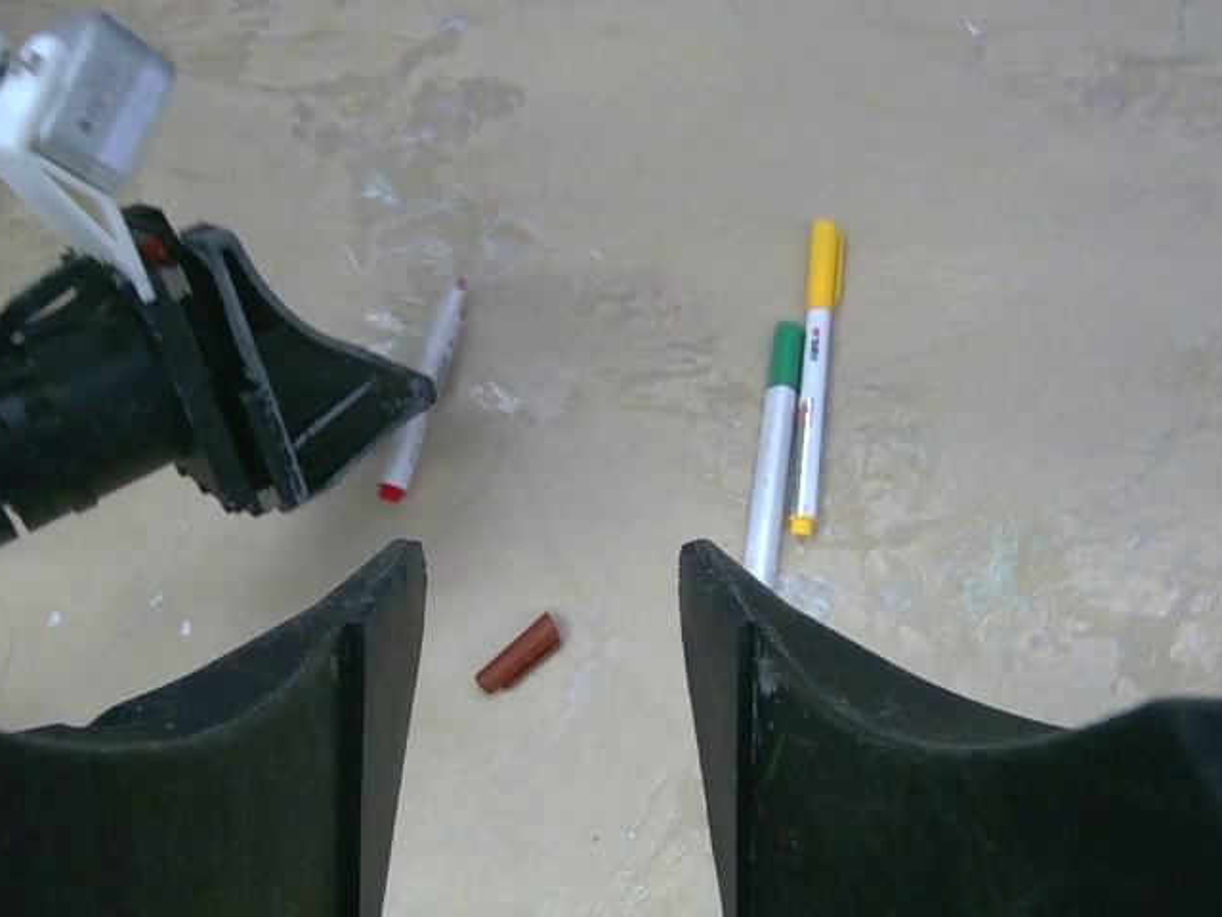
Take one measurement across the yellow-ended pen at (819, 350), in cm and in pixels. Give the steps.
Physical size ≈ 14.2 cm
Opposite edges: (805, 536), (829, 220)
Apparent size = √((829 − 805)² + (536 − 220)²) = 317 px
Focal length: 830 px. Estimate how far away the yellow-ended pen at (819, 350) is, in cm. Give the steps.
Distance from the camera = focal length × physical size / apparent size = 830 × 14.2 / 317 = 37.2 cm
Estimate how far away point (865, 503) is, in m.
0.348
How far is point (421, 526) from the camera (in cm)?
37.9
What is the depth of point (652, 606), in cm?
35.3
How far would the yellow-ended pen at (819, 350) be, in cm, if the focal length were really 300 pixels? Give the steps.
Distance from the camera = focal length × physical size / apparent size = 300 × 14.2 / 317 = 13.4 cm
